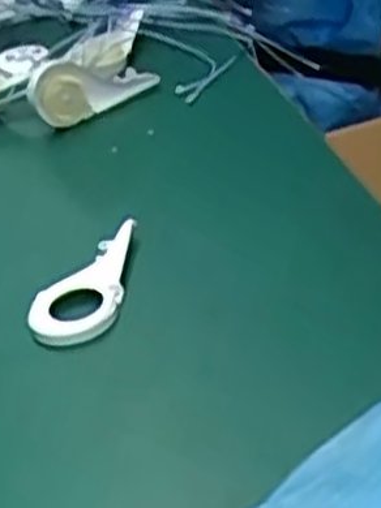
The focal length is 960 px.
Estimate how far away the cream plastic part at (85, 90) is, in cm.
66.3
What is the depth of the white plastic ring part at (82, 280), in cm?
50.0
